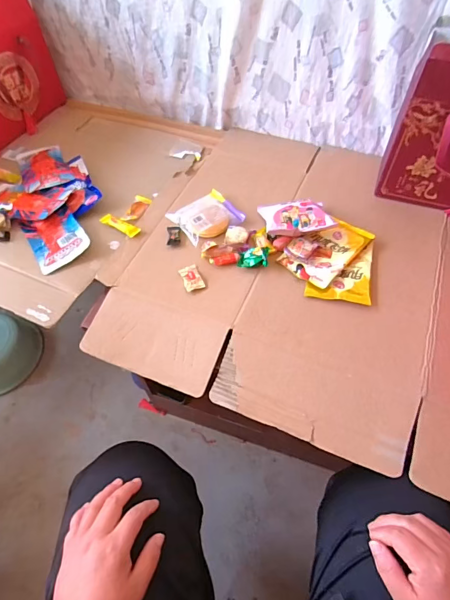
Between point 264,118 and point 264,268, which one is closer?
point 264,268

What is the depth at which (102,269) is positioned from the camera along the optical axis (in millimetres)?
663

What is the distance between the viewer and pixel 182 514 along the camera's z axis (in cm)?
50.5

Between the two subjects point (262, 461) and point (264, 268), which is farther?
point (262, 461)

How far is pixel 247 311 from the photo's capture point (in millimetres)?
599

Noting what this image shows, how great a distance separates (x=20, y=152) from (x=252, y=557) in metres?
1.059

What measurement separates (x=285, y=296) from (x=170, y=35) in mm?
631

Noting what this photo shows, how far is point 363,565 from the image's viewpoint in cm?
42.8

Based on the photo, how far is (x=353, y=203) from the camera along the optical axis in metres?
0.740

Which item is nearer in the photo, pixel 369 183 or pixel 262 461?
pixel 369 183

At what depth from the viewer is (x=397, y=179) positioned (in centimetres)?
70.7

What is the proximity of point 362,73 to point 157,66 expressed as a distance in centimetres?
45.8

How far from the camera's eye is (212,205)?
709 millimetres

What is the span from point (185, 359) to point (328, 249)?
1.024ft

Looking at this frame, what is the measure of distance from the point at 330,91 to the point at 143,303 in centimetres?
57.4

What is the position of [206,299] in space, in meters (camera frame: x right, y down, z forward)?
(-0.030, -0.001, 0.618)

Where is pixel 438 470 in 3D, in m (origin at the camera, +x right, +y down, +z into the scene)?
(0.269, 0.215, 0.472)

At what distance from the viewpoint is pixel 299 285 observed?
24.60 inches

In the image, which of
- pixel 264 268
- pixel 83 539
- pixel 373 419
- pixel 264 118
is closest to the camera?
pixel 83 539

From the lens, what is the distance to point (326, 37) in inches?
27.43

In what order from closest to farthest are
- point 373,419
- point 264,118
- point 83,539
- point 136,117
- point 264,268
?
point 83,539, point 373,419, point 264,268, point 264,118, point 136,117

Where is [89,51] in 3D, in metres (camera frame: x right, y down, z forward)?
(-0.329, -0.603, 0.909)

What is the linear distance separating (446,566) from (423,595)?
3.6cm
